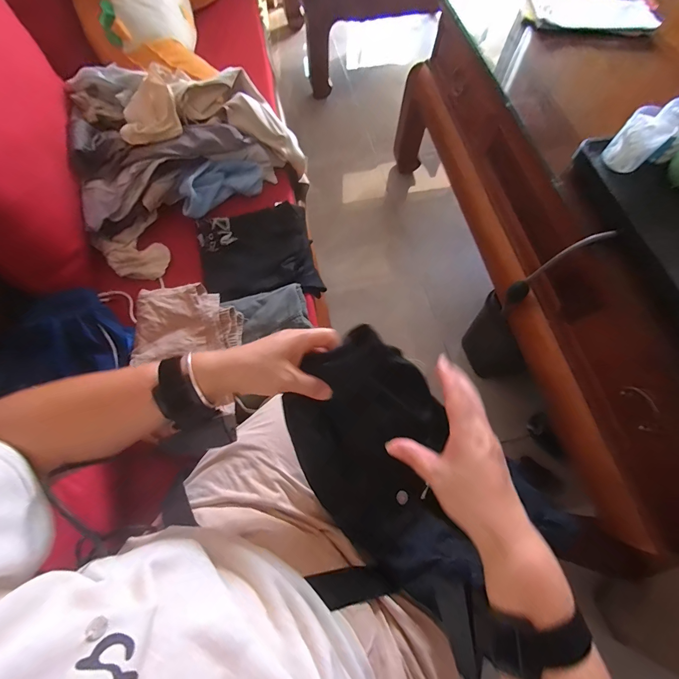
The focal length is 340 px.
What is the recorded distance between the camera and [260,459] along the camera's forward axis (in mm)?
427

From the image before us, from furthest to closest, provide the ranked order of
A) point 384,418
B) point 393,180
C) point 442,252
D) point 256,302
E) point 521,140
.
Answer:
point 393,180, point 442,252, point 521,140, point 256,302, point 384,418

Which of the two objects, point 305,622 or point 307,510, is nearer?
point 305,622

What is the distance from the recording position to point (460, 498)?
27.7 centimetres

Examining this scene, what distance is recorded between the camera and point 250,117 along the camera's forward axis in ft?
2.34

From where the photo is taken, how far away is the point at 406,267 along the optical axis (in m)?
1.27

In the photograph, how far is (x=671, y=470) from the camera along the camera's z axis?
1.815 feet

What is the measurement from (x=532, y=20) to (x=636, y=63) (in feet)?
0.87

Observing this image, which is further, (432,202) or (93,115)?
(432,202)

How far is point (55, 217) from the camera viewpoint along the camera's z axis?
0.55 meters

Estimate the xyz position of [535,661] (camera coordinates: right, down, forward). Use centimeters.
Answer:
(12.8, 21.0, 22.3)

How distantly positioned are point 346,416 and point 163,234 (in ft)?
1.95

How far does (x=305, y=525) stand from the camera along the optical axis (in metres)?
0.40

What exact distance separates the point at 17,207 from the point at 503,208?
938 mm

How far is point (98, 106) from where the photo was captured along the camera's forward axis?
677 mm

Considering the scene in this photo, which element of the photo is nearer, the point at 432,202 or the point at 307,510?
the point at 307,510

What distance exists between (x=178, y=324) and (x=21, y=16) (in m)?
0.92

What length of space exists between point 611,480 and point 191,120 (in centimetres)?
108.8

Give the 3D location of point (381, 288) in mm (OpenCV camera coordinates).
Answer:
(162, -197, 1315)

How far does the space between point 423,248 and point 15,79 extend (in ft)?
3.52

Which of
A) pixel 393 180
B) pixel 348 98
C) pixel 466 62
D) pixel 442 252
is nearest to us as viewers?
pixel 466 62

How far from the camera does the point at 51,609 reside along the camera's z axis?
0.20 m

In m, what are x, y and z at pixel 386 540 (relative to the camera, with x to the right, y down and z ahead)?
(0.056, 0.243, 0.414)
